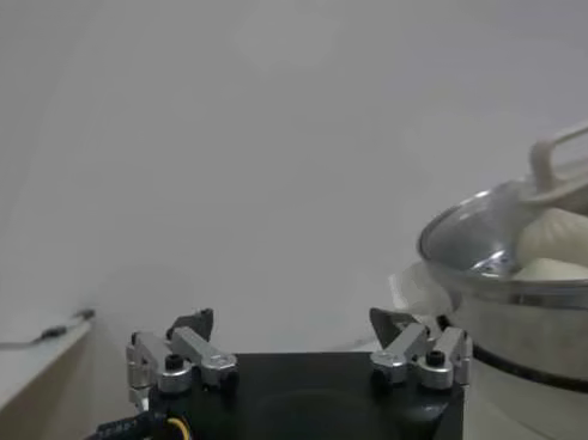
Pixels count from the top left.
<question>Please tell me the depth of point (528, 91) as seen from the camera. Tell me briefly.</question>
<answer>Looking through the camera, point (528, 91) is about 621 mm away.</answer>
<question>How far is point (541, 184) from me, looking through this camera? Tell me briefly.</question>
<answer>The camera's distance to point (541, 184) comes out to 424 mm.</answer>
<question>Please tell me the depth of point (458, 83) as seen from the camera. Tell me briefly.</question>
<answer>Judging by eye, point (458, 83) is 617 mm from the camera.</answer>
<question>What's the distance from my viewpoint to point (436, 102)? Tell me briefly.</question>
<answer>The depth of point (436, 102) is 620 mm.</answer>
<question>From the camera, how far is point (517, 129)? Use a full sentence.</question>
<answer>Seen from the camera, point (517, 129) lies at a depth of 629 mm.</answer>
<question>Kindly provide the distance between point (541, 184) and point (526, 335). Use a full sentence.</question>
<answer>A string stretched from point (541, 184) to point (526, 335) would measure 228 mm.</answer>
